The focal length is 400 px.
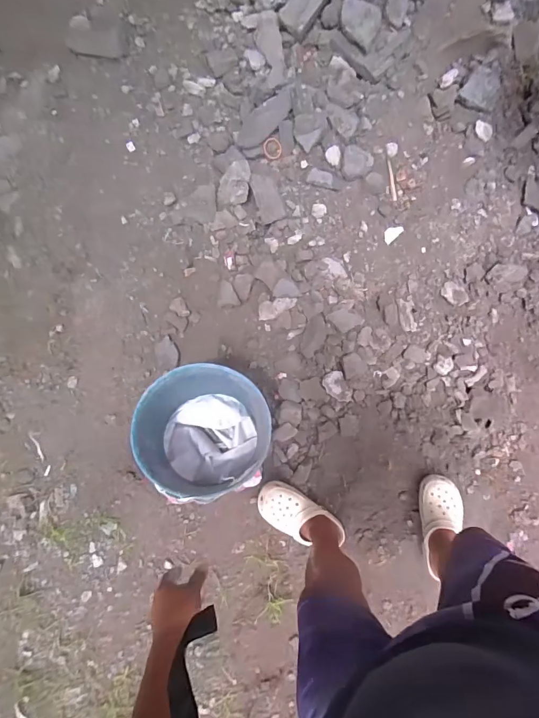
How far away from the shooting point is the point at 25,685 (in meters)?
1.175

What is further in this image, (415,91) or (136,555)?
(415,91)

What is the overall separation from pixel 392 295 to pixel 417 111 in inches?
26.33

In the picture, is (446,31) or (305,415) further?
(446,31)

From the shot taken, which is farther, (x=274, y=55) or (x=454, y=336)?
(x=274, y=55)

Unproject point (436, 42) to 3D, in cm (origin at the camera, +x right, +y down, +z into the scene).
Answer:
(58.5, -109.9, 133.6)

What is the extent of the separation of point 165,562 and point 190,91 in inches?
60.64

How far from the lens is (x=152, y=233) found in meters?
1.294

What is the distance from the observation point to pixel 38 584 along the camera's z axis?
1.205 m

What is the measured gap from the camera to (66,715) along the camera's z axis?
1182mm

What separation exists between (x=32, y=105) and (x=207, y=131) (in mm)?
605

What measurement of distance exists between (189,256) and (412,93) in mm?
957

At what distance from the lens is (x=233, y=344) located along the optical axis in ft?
4.215

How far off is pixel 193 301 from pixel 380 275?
0.609 meters

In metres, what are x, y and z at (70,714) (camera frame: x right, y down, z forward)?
(-0.563, 1.021, 1.181)

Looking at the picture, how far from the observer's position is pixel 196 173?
4.406 feet

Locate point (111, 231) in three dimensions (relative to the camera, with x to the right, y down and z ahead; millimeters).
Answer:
(-493, -404, 1314)

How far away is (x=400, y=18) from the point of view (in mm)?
1317

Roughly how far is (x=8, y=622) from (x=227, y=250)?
4.146 ft

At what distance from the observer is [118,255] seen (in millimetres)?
1308

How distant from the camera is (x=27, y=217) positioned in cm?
135.5
